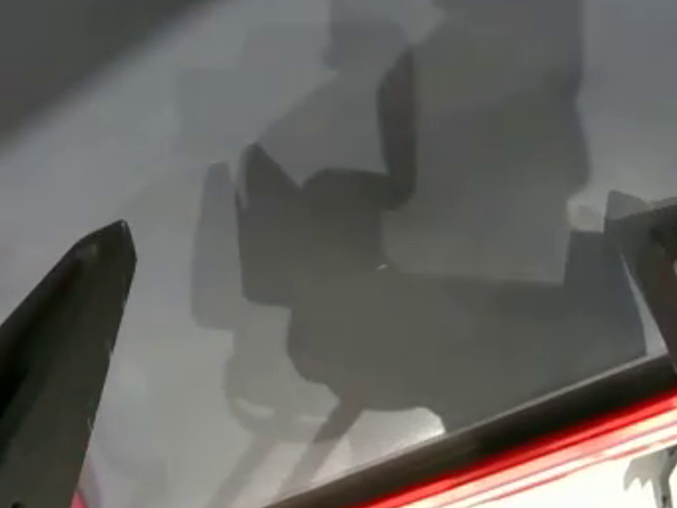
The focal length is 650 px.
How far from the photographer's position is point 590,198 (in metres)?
0.161

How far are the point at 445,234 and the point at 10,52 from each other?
0.512ft

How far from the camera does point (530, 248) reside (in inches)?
6.51

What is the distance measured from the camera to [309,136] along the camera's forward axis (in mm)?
185

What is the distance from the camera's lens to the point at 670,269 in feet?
0.373

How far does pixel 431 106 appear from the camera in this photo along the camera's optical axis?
17.4 cm

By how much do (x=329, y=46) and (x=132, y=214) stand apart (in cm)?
7.9

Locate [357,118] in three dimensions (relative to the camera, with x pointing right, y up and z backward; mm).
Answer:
(5, 37, -180)

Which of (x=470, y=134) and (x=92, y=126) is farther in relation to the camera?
(x=92, y=126)

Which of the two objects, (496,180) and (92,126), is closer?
(496,180)

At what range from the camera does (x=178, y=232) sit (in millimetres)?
198

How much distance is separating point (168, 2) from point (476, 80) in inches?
3.80

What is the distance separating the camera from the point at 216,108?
0.638 ft

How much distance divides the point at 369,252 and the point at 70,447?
0.316 feet

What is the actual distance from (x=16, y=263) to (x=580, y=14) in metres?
0.186

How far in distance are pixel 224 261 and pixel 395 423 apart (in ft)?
0.221

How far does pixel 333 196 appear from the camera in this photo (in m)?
0.182

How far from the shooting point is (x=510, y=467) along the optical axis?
0.541 feet

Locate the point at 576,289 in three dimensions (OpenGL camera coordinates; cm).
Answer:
(5.9, -0.9, -16.2)

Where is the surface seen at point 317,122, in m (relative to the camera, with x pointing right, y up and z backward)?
(-0.006, 0.036, -0.184)
